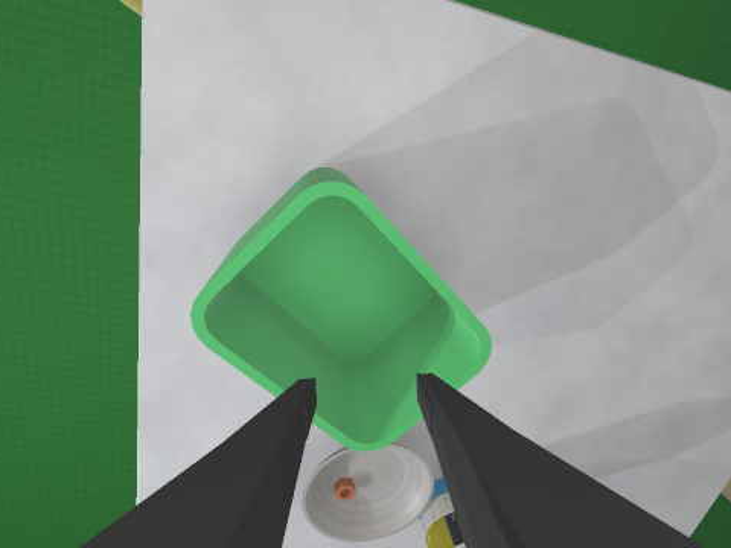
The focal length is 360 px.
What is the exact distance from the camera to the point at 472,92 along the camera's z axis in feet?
0.73

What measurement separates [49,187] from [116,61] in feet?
1.11

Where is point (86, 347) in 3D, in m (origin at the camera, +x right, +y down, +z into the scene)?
(-0.774, 0.203, 1.007)

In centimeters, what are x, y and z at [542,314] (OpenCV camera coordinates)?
(14.2, 3.2, 28.9)

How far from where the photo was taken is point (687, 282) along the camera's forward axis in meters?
0.30

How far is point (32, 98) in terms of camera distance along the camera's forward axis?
0.80 metres

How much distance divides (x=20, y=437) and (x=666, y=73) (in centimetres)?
160.0

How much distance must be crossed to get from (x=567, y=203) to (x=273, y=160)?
205 millimetres

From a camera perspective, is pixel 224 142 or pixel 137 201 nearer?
pixel 224 142

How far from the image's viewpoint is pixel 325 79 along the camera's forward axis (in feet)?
0.69

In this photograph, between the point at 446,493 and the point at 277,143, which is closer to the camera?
the point at 277,143

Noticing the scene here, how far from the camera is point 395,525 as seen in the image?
1.054 feet

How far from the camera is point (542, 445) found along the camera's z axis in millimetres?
341

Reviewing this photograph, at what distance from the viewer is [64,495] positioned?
1.17 metres

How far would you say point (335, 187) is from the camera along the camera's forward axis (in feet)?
0.49

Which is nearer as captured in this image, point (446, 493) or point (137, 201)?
point (446, 493)

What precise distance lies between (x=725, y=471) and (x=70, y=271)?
1288 millimetres
